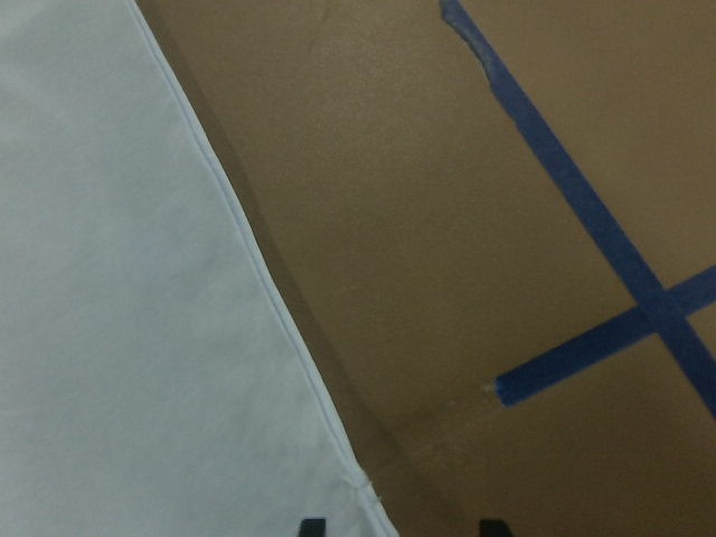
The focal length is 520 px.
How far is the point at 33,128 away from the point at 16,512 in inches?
6.56

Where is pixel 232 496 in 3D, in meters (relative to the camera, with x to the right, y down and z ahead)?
(-0.044, 0.079, 0.178)

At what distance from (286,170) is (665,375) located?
0.502 ft

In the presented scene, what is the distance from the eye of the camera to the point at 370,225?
7.73 inches

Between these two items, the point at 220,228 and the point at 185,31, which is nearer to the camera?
the point at 220,228

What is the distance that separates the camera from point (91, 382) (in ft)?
0.658

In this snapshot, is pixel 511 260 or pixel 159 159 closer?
pixel 511 260

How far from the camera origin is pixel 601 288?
174 millimetres

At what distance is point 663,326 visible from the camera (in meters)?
0.167

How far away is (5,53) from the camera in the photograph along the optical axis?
0.259 metres

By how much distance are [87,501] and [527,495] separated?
154 mm

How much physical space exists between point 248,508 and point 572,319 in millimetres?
126

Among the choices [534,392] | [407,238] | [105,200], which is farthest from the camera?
[105,200]

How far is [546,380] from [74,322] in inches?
7.15

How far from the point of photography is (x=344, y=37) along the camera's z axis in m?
0.223

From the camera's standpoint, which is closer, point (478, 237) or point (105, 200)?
point (478, 237)

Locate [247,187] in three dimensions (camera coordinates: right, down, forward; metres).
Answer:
(-0.046, -0.032, 0.211)

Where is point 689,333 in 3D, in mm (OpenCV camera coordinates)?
(105, 21, 165)

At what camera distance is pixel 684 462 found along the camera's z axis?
0.509ft

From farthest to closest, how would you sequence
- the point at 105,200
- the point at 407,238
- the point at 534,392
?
the point at 105,200, the point at 407,238, the point at 534,392

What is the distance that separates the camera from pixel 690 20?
194mm

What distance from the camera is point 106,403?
197 millimetres

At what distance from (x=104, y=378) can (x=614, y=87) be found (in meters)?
0.223
